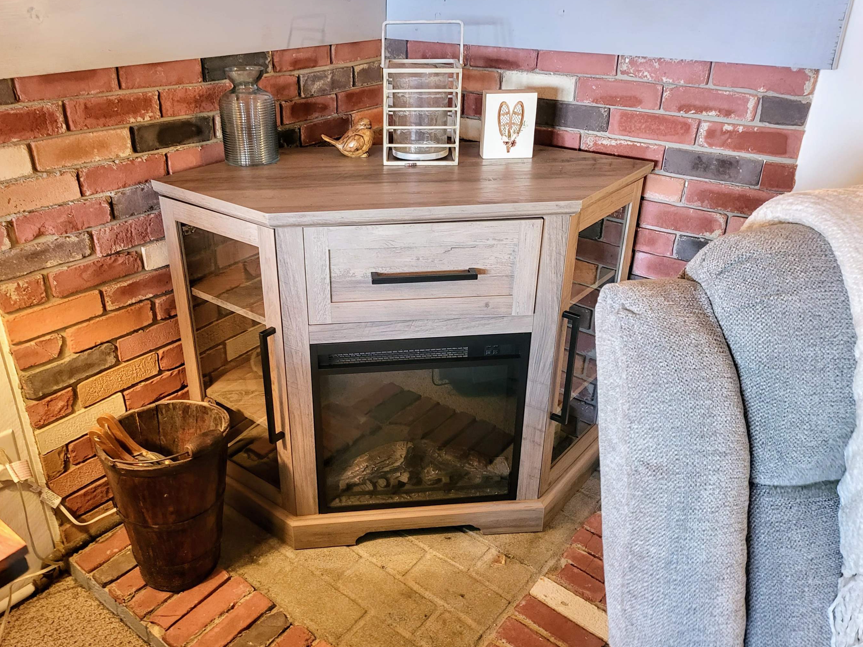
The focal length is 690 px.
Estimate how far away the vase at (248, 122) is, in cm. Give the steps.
Edges: (244, 65), (252, 166)
Physical span ≈ 22.6 cm
Apparent span = √((252 − 244)² + (166 − 65)²) = 101 px
Distance from the camera = focal length × physical span ÷ apparent span = 690 × 22.6 ÷ 101 = 154.4 cm
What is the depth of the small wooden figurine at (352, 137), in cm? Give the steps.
Edges: (321, 137), (373, 137)
Physical span ≈ 12.1 cm
Apparent span = 373 − 321 = 52 px
Distance from the camera = focal length × physical span ÷ apparent span = 690 × 12.1 ÷ 52 = 160.6 cm
